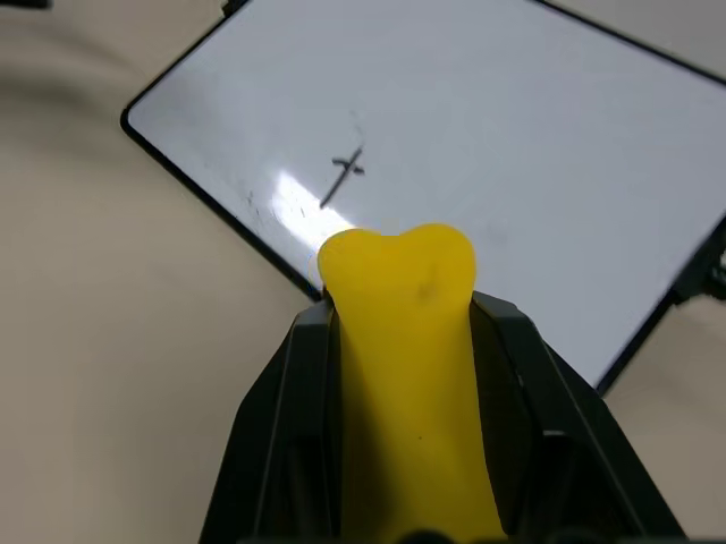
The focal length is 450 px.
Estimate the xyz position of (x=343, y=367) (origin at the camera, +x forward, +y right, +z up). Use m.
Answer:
(0.091, -0.003, -0.020)

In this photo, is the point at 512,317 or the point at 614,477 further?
the point at 512,317

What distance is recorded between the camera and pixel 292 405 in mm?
64

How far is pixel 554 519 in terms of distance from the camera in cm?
6.5

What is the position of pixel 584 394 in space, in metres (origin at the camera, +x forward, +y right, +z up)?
(0.066, 0.034, -0.018)

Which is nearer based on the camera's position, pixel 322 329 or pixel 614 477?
pixel 614 477

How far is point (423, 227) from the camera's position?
105 mm

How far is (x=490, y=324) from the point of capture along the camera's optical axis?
0.080 metres

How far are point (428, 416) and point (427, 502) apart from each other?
0.59 inches

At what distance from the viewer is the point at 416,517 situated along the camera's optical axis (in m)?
0.080

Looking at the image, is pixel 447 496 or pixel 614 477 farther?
pixel 447 496

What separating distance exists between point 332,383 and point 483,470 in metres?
0.034

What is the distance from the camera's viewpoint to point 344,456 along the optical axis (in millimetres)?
84

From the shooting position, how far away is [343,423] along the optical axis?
8.5 centimetres

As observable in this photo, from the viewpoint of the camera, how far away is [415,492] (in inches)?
3.21

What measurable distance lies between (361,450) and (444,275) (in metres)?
0.040

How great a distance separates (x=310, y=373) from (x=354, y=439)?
26 millimetres

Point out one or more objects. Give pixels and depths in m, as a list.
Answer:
- eraser [403,329]: 0.092 m
